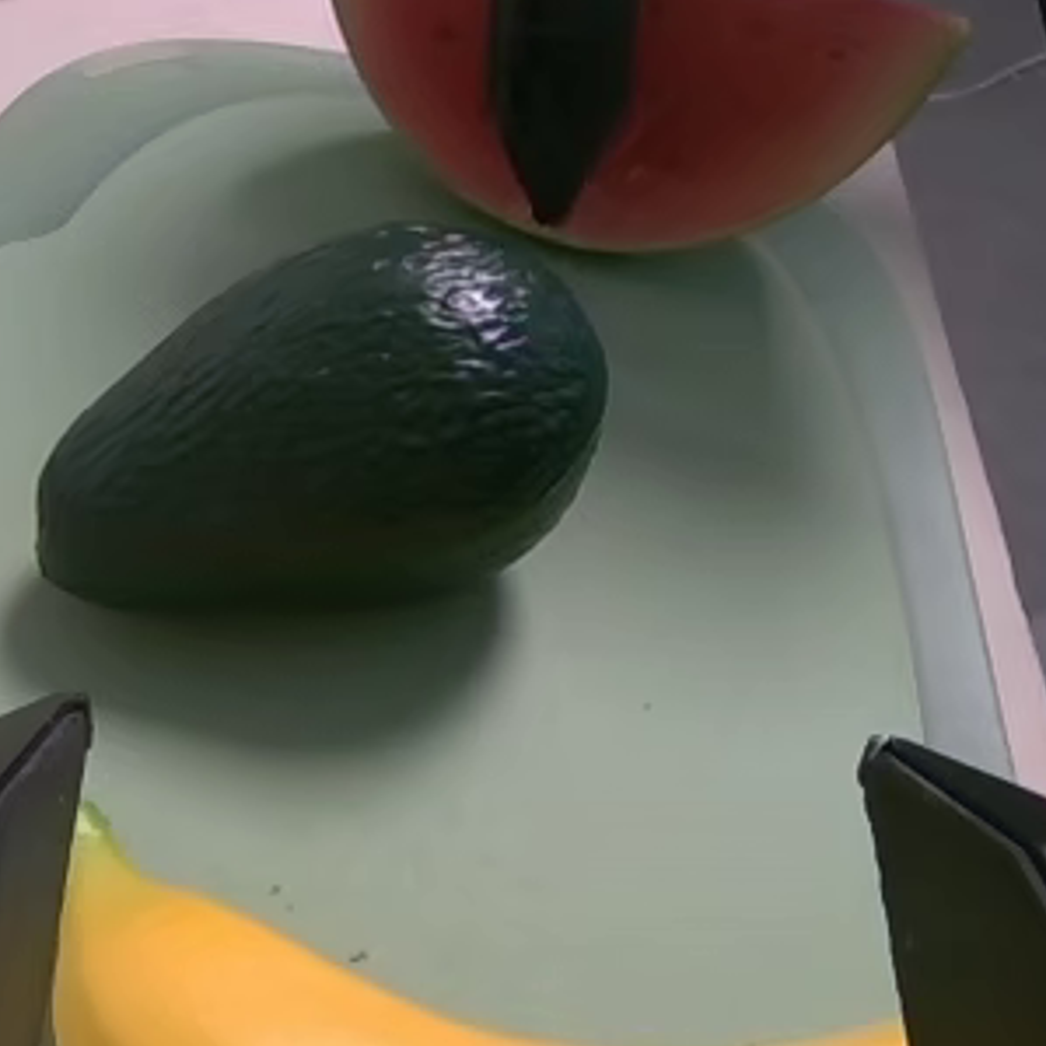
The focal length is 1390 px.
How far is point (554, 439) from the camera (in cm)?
22.0
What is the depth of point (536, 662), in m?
0.25
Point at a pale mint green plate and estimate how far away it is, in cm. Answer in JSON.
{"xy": [561, 792], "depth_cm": 23.5}
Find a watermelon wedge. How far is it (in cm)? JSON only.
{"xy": [778, 78], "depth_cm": 27.3}
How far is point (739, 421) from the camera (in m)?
0.30
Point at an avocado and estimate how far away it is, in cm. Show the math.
Pixel: (369, 425)
Opposite edges: (82, 416), (599, 416)
Span in pixels = 599 − 82 = 517 px
True span ≈ 8.3 cm
Distance from the camera = focal length × true span ÷ span in pixels = 1390 × 8.3 ÷ 517 = 22.3 cm
